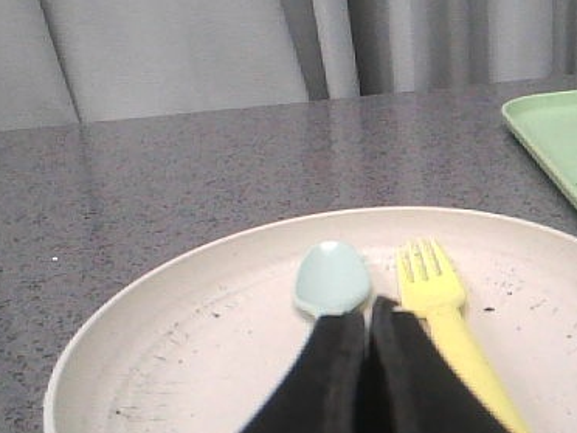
The distance of pixel x=551, y=100 from the off-white speckled plate at x=180, y=362 is about 356 millimetres.
In this image, the depth of the off-white speckled plate at x=180, y=362 is roughly 294 millimetres.
The photo places the yellow fork at x=435, y=295 at a depth of 297 millimetres.
